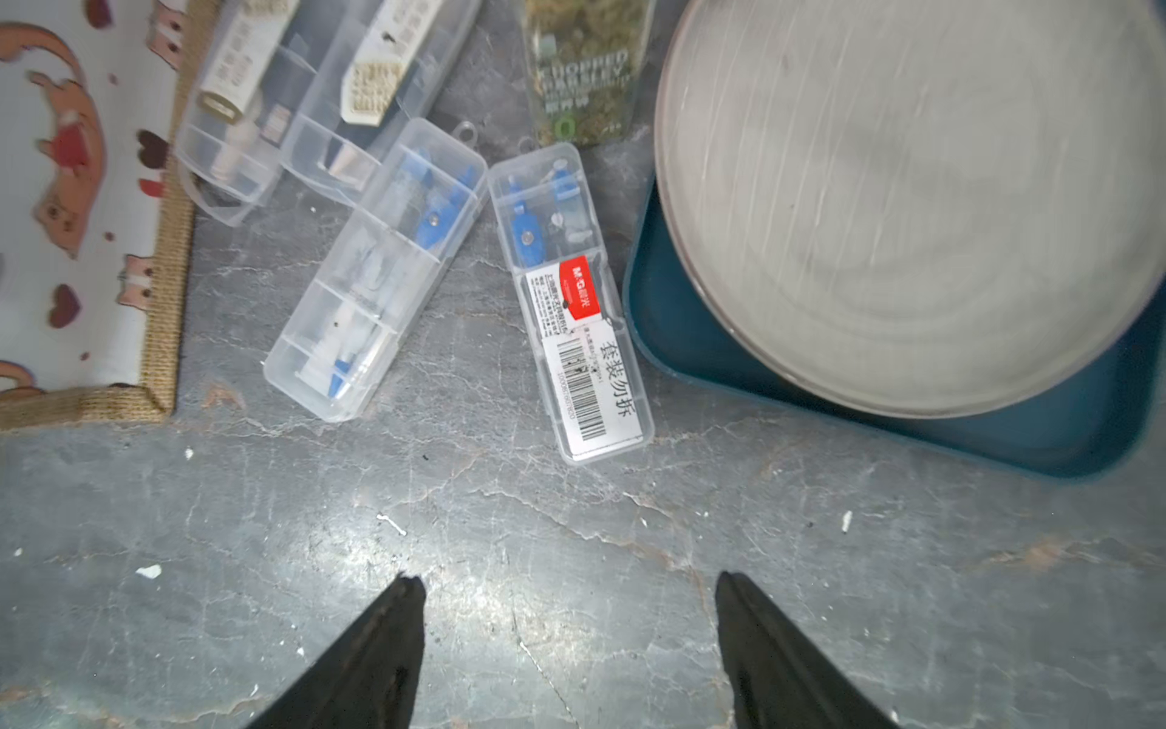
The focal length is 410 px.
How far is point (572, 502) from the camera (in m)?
0.187
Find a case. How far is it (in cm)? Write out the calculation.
Location: (548, 226)
Edges: (528, 154), (610, 456)
Apparent size = sqrt((610 - 528)^2 + (456 - 154)^2) = 313 px
Actual size: about 12.5 cm
Depth = focal length * actual size / apparent size = 410 * 12.5 / 313 = 16.4 cm
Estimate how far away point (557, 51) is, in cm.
12.9
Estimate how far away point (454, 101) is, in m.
0.194
